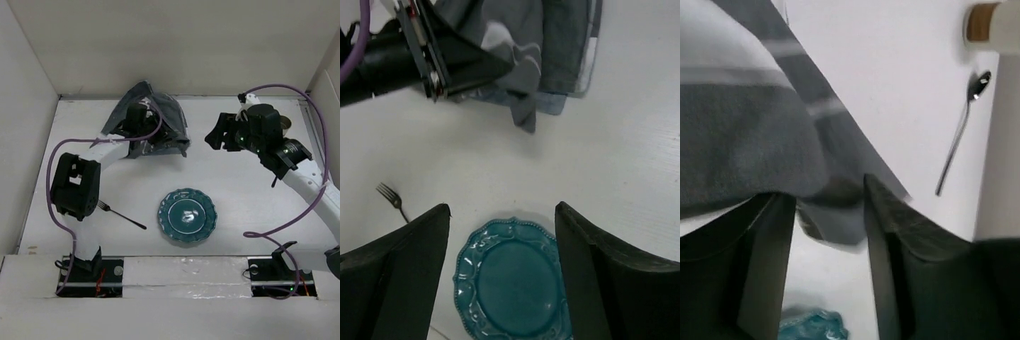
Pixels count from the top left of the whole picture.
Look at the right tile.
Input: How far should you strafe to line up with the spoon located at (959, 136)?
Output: 193 millimeters to the right
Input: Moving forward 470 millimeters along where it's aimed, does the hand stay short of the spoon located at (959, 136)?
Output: no
